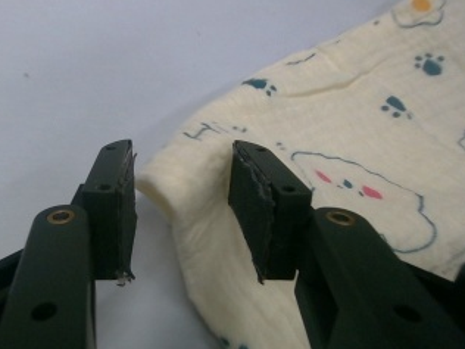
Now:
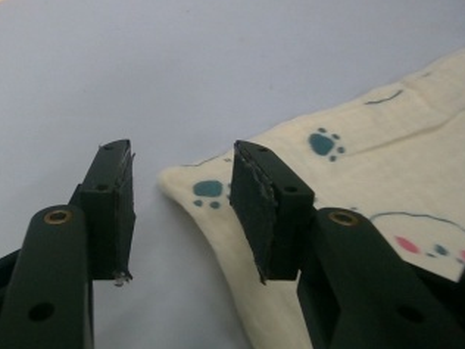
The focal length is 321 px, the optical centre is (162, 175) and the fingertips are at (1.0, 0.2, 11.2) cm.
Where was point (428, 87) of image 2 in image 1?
[337, 52]
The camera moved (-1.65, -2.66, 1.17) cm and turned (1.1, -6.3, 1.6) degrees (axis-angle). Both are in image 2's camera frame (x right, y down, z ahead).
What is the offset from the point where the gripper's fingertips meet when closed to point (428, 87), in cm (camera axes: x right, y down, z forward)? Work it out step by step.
In image 1: (337, 52)
Lens distortion: small
Corrected for the turn = (337, 52) rotated by (-1.1, 6.3, -1.6) degrees = (381, 45)
Shift in x = 381 − 428 = -47 px
Pixels from centre = 381 − 162 = 219 px
Depth = (focal length × move right − pixels from centre × move ahead) / shift = (321 × (-1.65) − 219 × 1.17) / (-47) = (-529.65 − 256.23) / (-47) = -785.88 / (-47) = 16.7 cm
Right of the camera ≈ 14.1 cm
Down from the camera ≈ -4.6 cm
From the fingertips = (right, down, depth) − fingertips = (14.1, -4.6, 16.7) − (1.0, 0.2, 11.2) = (13.1, -4.8, 5.5) cm
Between the fingers? no
